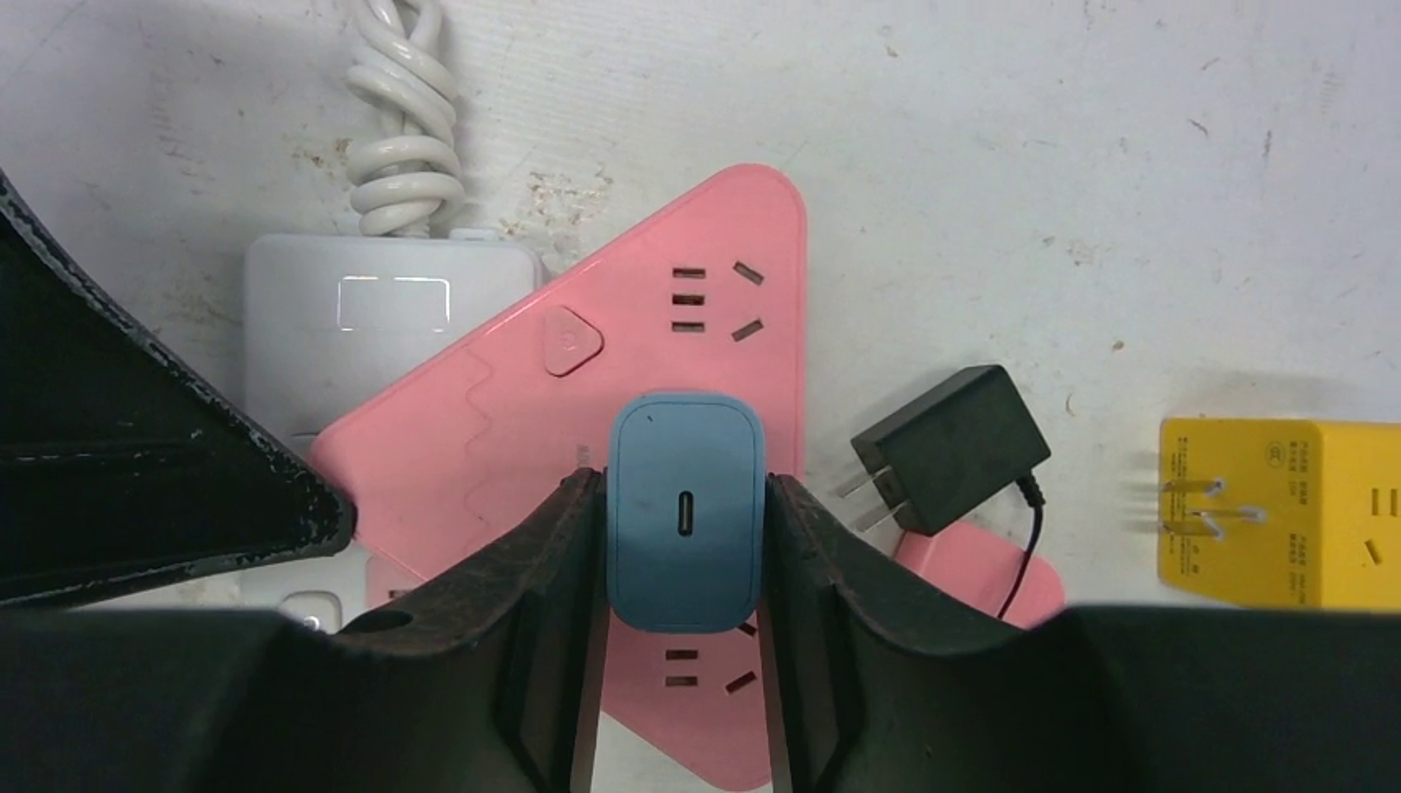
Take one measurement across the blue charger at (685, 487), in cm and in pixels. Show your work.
Real size ≈ 4.5 cm
Endpoints: (685, 394), (685, 631)
Apparent size = 631 − 394 = 237 px
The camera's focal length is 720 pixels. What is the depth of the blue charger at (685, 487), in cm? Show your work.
Depth = focal length × real size ÷ apparent size = 720 × 4.5 ÷ 237 = 13.7 cm
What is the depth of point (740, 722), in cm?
17.2
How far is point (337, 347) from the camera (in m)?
0.19
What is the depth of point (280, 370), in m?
0.19
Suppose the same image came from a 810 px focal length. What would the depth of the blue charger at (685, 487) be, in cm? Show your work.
Depth = focal length × real size ÷ apparent size = 810 × 4.5 ÷ 237 = 15.4 cm
